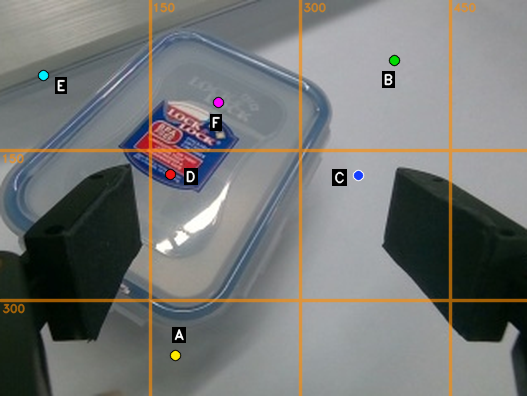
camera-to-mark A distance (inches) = 5.8
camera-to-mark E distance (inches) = 7.9
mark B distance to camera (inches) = 10.6
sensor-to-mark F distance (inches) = 6.0
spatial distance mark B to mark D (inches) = 8.2
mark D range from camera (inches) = 5.3
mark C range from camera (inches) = 8.3
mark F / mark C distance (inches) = 3.9
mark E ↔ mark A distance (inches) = 6.8
